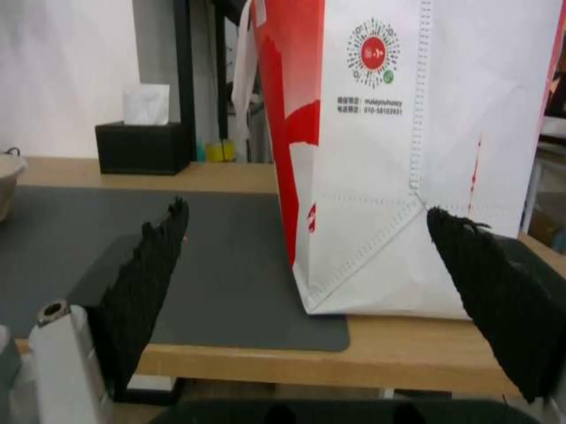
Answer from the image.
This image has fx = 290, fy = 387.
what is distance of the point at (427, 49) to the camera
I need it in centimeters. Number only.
24.5

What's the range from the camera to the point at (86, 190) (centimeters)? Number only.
61.5

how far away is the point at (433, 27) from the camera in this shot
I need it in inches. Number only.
9.5

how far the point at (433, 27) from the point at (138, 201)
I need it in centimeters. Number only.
55.1

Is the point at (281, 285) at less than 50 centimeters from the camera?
yes

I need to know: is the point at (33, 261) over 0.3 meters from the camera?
yes

